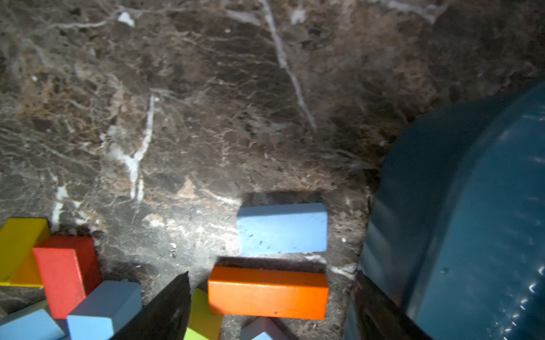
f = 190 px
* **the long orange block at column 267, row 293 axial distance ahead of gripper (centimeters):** 3
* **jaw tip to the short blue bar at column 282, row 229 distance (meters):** 0.04
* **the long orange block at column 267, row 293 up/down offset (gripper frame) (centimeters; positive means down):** 5
